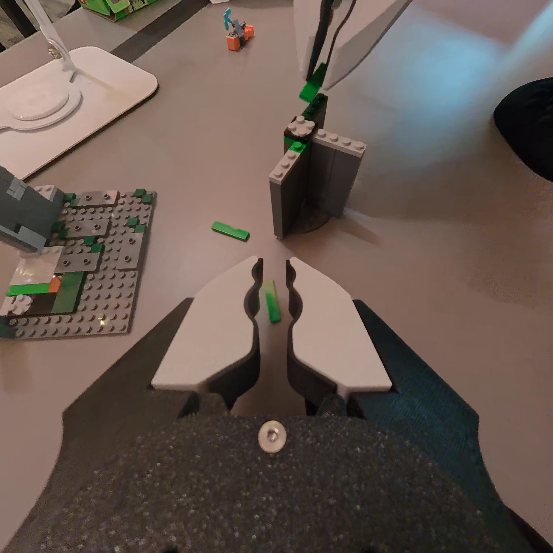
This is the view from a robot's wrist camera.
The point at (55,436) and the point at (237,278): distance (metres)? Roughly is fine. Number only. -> 0.16
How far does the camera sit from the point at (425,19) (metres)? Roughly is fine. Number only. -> 0.31
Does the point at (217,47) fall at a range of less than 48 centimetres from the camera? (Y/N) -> Y.
